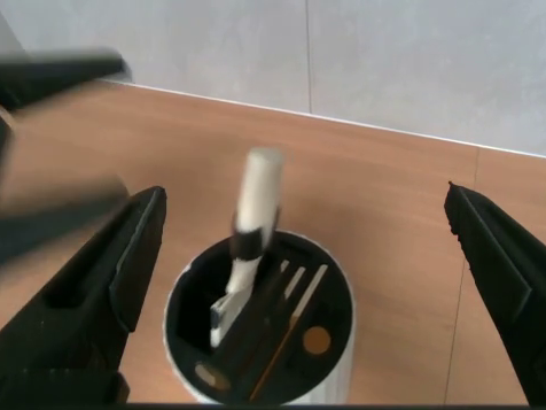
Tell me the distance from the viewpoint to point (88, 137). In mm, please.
808 mm from the camera.
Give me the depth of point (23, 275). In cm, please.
I'd say 55.4 cm.
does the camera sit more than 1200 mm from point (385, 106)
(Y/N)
N
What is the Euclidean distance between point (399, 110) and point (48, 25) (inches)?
It's about 29.5 in.
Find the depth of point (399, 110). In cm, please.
I'd say 60.6 cm.
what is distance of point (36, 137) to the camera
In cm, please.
Point (36, 137) sits about 84.1 cm away.
